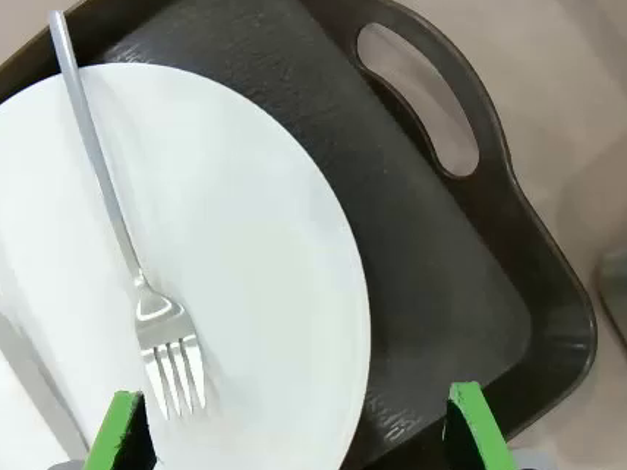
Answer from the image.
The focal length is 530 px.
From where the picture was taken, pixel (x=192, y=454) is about 8.8 inches away.
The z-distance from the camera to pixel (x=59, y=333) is 9.3 inches.
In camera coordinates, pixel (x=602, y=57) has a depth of 9.8 inches.
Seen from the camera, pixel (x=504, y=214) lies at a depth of 8.8 inches.
